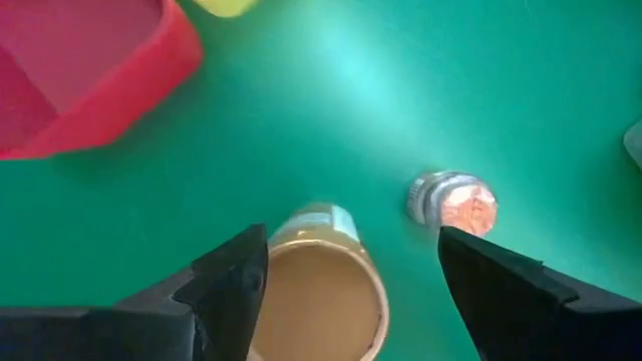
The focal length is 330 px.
Prompt: If the image were rotated 180 degrees, which side would the tiny round jar near (453, 201) be on, left or right?
Response: Left.

Prompt: If a vertical line is drawn on the image halfway between the tan cylinder near (320, 291) and the tiny round jar near (453, 201), is the tan cylinder near (320, 291) to its left or right?
Response: Left.

Prompt: Under the rule 'ignore the tiny round jar near (453, 201) unless it is the farther of it and the tan cylinder near (320, 291) from the lens', is the tiny round jar near (453, 201) ignored?
Response: No.

Prompt: Consider two claims. First: the tiny round jar near (453, 201) is farther from the lens than the tan cylinder near (320, 291). Second: the tan cylinder near (320, 291) is farther from the lens than the tiny round jar near (453, 201). Which one is correct, the first claim or the second claim?
Response: The first claim.

